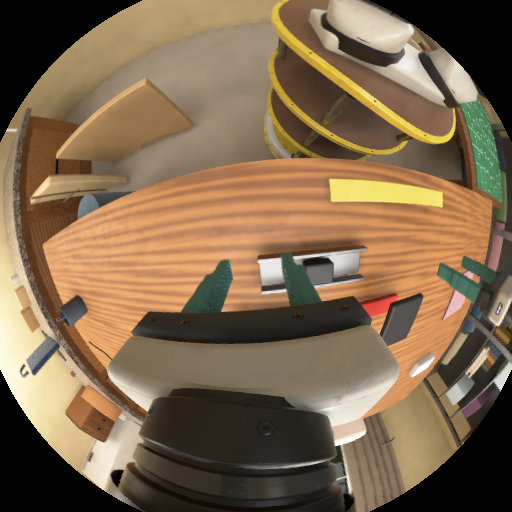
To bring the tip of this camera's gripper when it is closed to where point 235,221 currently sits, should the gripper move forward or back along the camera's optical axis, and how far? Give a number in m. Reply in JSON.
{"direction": "forward", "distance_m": 0.156}

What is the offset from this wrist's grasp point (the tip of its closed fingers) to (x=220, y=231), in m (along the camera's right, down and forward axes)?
(-0.075, -0.063, 0.164)

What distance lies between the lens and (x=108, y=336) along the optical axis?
0.52 meters

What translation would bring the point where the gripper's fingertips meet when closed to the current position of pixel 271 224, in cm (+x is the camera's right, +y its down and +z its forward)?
(3.2, -7.6, 15.6)

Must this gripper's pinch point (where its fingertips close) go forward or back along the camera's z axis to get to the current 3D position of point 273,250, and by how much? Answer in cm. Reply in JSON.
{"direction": "forward", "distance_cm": 17.4}

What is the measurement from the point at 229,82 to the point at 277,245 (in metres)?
1.36

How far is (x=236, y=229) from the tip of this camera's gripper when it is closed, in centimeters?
18.0

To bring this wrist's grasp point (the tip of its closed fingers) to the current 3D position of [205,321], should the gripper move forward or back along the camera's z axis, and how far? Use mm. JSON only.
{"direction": "back", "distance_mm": 116}

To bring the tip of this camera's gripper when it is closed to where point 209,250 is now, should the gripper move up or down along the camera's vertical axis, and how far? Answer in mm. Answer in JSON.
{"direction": "up", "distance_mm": 24}

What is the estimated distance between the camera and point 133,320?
1.499ft

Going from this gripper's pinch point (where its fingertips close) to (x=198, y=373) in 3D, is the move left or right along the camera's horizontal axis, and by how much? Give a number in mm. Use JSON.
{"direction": "left", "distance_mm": 18}

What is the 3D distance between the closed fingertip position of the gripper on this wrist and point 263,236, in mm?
174

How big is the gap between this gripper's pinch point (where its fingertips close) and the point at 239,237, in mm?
178

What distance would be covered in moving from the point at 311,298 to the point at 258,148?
1.14 metres

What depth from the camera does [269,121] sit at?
731 millimetres

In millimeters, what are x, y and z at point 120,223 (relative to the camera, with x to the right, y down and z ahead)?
(-366, -88, 347)

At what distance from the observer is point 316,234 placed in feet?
1.13

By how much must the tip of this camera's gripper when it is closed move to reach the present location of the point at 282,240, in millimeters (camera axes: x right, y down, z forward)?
(56, -44, 166)

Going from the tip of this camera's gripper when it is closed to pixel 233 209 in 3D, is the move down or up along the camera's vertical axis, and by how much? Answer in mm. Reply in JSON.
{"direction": "up", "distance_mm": 106}

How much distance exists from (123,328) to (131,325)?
73mm
